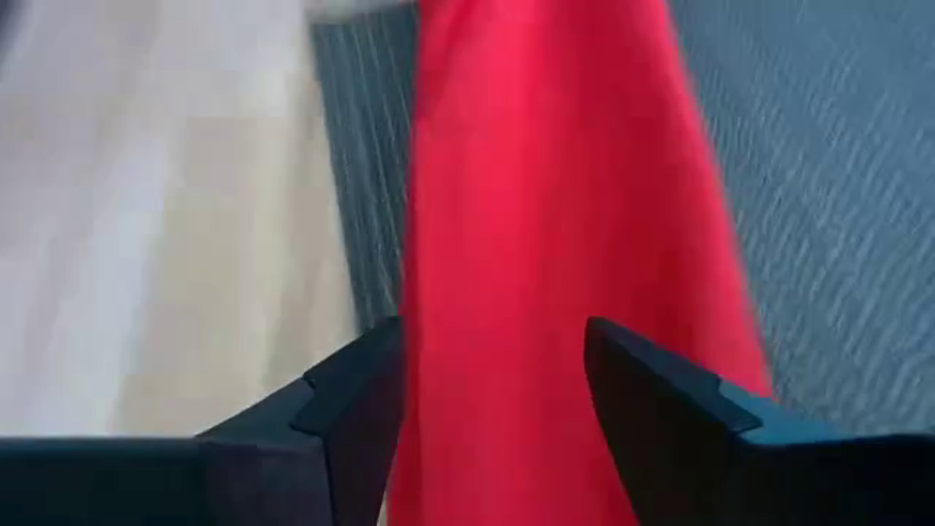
> How far is the red napkin at (570, 224) from where the fingertips are (millimetres)?
91
